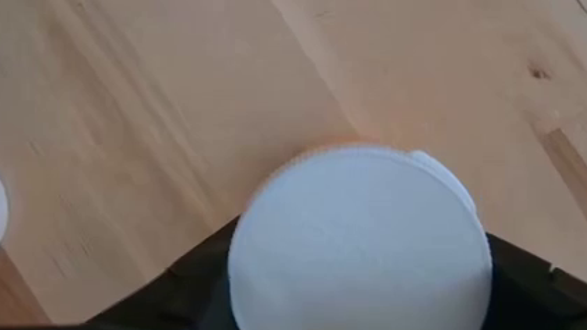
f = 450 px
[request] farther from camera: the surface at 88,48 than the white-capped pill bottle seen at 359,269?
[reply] Yep.
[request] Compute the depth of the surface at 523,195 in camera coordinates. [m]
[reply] Approx. 0.133 meters.
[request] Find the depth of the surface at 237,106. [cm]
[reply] Approx. 14.7 centimeters.
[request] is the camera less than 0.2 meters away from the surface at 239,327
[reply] Yep.
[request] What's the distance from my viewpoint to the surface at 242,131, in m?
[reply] Approx. 0.147 meters.
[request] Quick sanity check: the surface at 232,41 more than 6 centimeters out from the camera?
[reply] Yep.
